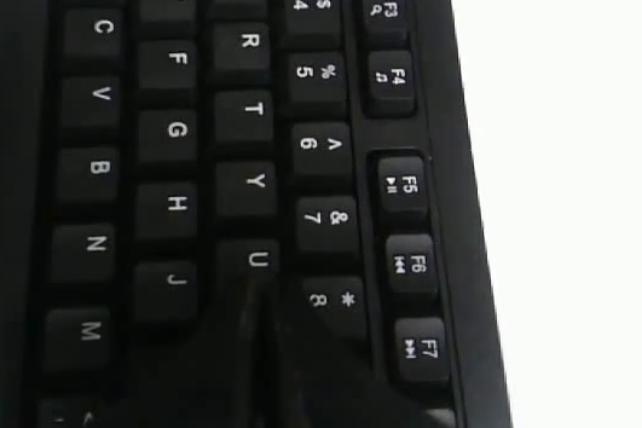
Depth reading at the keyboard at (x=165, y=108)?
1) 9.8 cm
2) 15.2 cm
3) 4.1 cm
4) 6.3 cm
2
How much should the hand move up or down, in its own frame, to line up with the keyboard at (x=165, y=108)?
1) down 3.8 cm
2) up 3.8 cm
2
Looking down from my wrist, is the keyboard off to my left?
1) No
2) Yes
2
